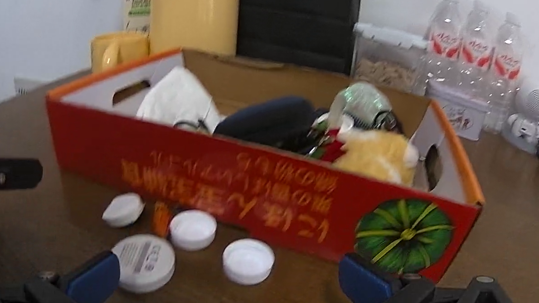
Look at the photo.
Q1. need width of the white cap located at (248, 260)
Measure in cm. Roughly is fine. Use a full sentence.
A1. The span of the white cap located at (248, 260) from edge to edge is 3 centimeters.

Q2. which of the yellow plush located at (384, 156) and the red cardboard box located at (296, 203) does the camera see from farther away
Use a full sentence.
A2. When the yellow plush located at (384, 156) and the red cardboard box located at (296, 203) are compared by camera distance, the farther is the yellow plush.

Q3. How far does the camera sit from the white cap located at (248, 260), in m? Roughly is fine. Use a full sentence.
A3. Looking through the camera, the white cap located at (248, 260) is about 0.20 meters away.

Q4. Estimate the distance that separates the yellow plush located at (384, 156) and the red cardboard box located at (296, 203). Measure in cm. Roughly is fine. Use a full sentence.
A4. Taking depth into account, the yellow plush located at (384, 156) and the red cardboard box located at (296, 203) are 8 centimeters apart.

